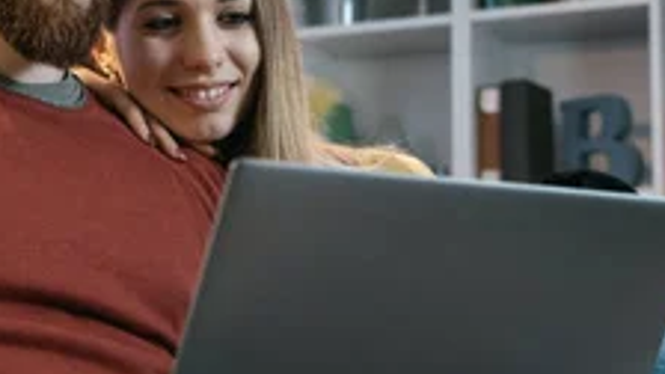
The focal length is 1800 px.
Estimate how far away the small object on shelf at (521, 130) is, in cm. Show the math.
Edges: (516, 77), (516, 182)
Actual size ≈ 25.4 cm
Size in the image = 182 − 77 = 105 px
Depth = focal length × actual size ÷ size in the image = 1800 × 25.4 ÷ 105 = 435.4 cm
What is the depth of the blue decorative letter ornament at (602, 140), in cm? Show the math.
Edges: (619, 94), (619, 179)
Actual size ≈ 20.5 cm
Size in the image = 179 − 94 = 85 px
Depth = focal length × actual size ÷ size in the image = 1800 × 20.5 ÷ 85 = 434.1 cm
